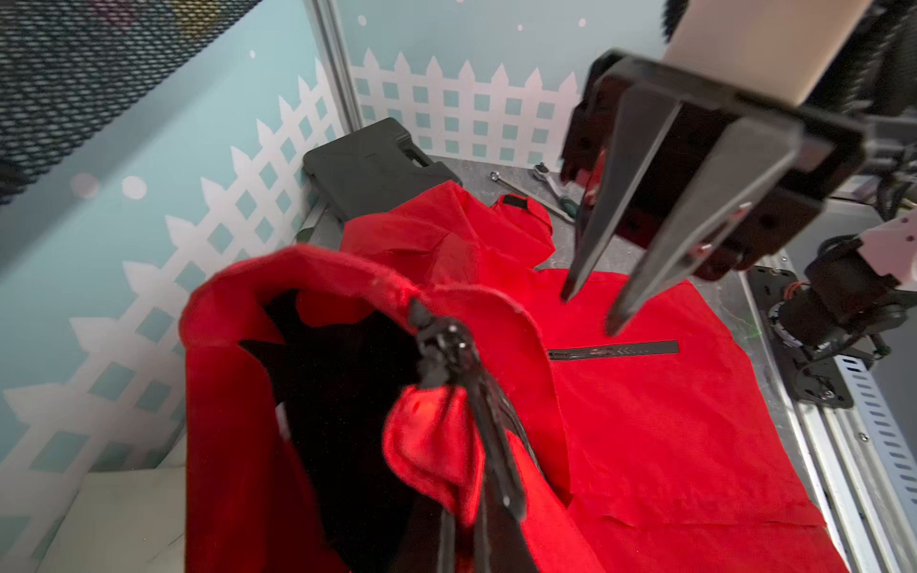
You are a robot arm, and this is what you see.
In the left-right direction, the black zipper tape is displaced from the claw by 7.9 inches right.
To be level with the black zipper tape, the gripper must still advance 10.5 inches.
